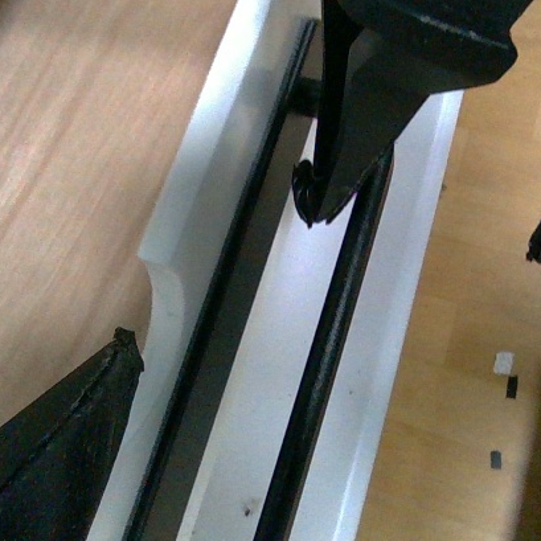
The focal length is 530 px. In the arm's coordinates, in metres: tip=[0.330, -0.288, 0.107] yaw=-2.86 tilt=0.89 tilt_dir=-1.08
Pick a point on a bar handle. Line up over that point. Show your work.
Bar handle: pixel (327, 344)
Spot straight below the gripper: (356, 358)
Offset right in the picture ≈ -0.006 m
Offset up in the picture ≈ 0.003 m
Picture right, in the arm's axes = (cos(yaw), sin(yaw)) = (cos(-2.86), sin(-2.86)) = (-0.961, -0.278)
Picture up, in the arm's axes = (-sin(yaw), cos(yaw)) = (0.278, -0.961)
Move = offset right × picture right + offset up × picture up = -0.006 × (-0.961, -0.278) + 0.003 × (0.278, -0.961) = (0.007, -0.001) m
Target = tip + move = (0.330, -0.288) + (0.007, -0.001) = (0.337, -0.289) m
Distance to move = √(0.007² + (-0.001)²) = 0.007 m
Lined up to begin with (within 0.02 m)? 0.007 < 0.02, so yes
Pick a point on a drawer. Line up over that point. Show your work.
Drawer: pixel (28, 171)
Spot straight below the gripper: (356, 358)
Offset right in the picture ≈ -0.163 m
Offset up in the picture ≈ 0.096 m
Picture right, in the arm's axes = (cos(yaw), sin(yaw)) = (cos(-2.86), sin(-2.86)) = (-0.961, -0.278)
Picture up, in the arm's axes = (-sin(yaw), cos(yaw)) = (0.278, -0.961)
Move = offset right × picture right + offset up × picture up = -0.163 × (-0.961, -0.278) + 0.096 × (0.278, -0.961) = (0.183, -0.047) m
Target = tip + move = (0.330, -0.288) + (0.183, -0.047) = (0.513, -0.335) m
Distance to move = √(0.183² + (-0.047)²) = 0.189 m
Lined up to begin with (within 0.02 m)? 0.189 ≥ 0.02, so no
